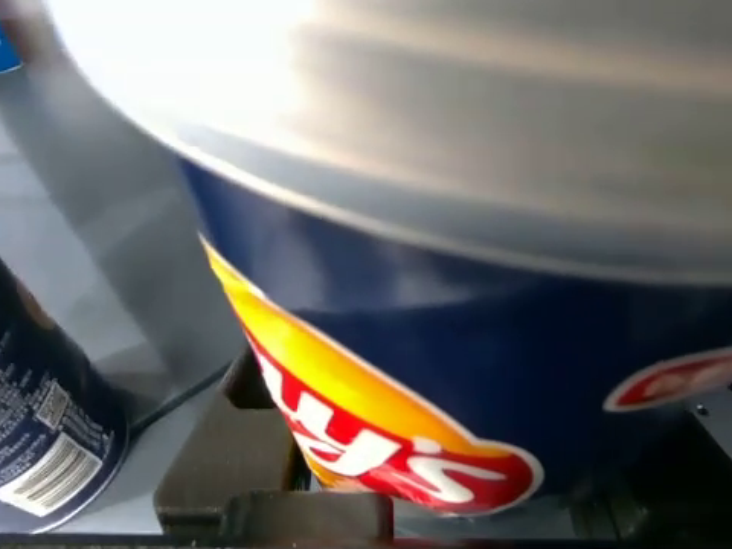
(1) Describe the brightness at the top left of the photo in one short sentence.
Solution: It is overexposed, with a bright white glare.
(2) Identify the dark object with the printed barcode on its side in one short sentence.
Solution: It is a dark blue cylindrical can or canister.
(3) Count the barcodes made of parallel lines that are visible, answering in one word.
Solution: One
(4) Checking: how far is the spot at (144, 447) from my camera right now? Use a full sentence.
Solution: The spot at (144, 447) is at a depth of 21.9 cm.
